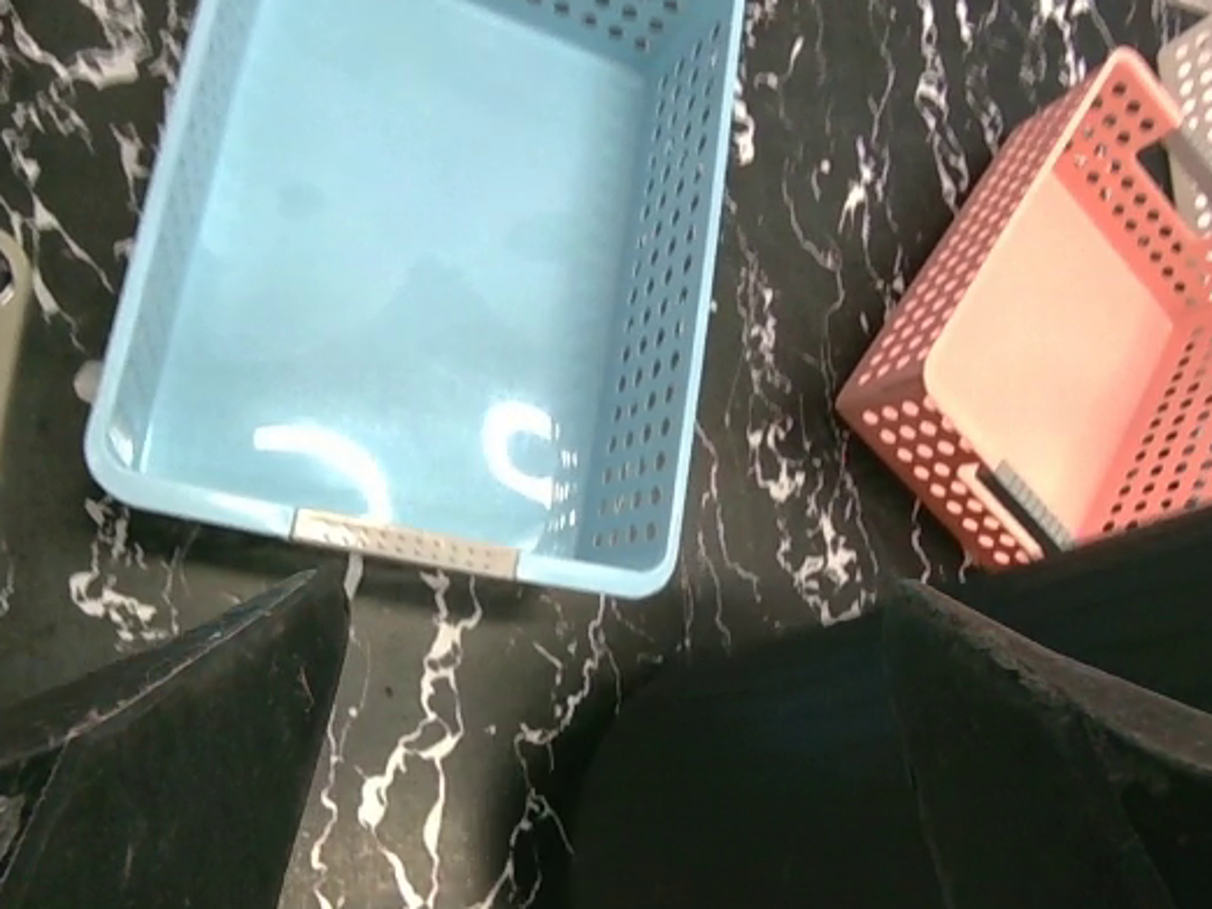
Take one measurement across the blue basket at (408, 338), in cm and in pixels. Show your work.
Physical size ≈ 21.1 cm
Edge pixels: (152, 183), (713, 266)
Apparent size = √((713 - 152)² + (266 - 183)²) = 567 px
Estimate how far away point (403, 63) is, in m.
0.425
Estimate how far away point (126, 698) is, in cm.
8.9
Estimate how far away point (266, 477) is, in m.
0.374
